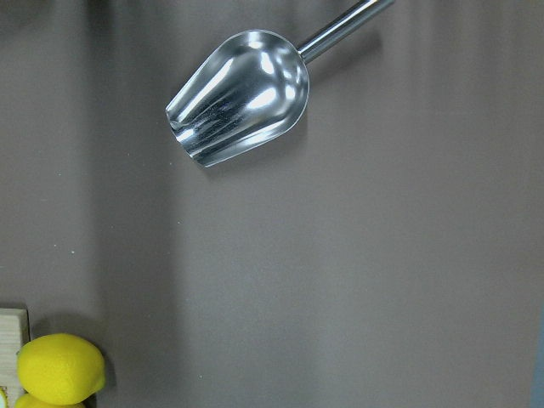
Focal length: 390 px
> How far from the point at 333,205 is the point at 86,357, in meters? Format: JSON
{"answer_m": 0.298}
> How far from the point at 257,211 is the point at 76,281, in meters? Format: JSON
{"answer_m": 0.211}
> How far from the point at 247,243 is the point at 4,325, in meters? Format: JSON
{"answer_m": 0.271}
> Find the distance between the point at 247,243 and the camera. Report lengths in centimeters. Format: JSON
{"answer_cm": 42.3}
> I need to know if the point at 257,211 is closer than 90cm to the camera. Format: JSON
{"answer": true}
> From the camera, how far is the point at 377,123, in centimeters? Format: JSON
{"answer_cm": 40.4}
